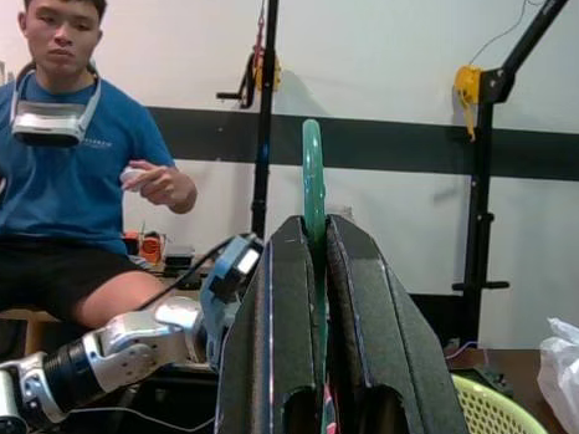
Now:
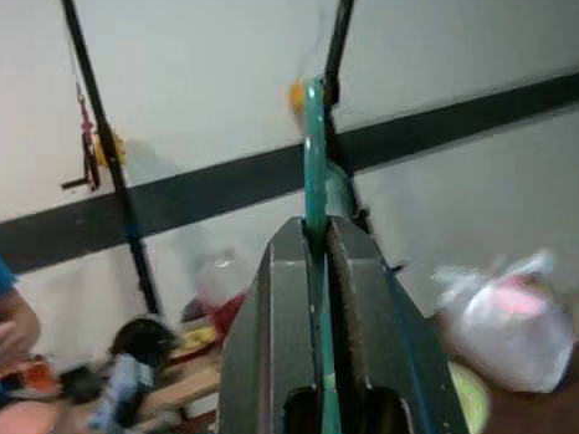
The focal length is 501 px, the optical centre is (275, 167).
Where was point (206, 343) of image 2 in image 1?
hidden
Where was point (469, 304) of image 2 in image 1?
[576, 360]
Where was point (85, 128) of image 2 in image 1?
[255, 50]
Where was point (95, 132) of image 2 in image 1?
[261, 56]
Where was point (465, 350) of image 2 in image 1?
[555, 401]
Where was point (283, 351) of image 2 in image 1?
on the gripper
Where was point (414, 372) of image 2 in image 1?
on the gripper
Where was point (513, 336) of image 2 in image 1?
out of view
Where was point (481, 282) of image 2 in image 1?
out of view
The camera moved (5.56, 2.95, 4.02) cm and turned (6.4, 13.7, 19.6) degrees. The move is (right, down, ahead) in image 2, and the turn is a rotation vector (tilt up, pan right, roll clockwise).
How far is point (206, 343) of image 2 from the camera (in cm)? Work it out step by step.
In image 1: hidden, so can't triangulate
Depth ~ 134.2 cm
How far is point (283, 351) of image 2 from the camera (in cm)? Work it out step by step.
In image 1: it moves with the camera, so can't triangulate
Depth ~ 6.9 cm
